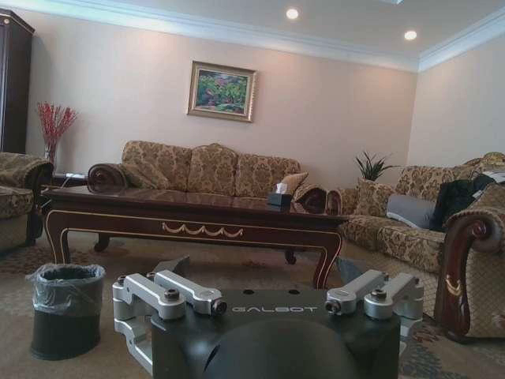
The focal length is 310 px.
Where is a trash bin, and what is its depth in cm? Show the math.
Location: (65, 309)
Endpoints: (66, 358), (69, 264)
Span in pixels = sqrt((69 - 66)**2 + (358 - 264)**2) = 94 px
True span ~ 34.7 cm
Depth = focal length * true span / span in pixels = 310 * 34.7 / 94 = 114.4 cm
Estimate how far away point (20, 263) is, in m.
1.943
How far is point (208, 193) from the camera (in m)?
3.378
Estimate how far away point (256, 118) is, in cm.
391.8
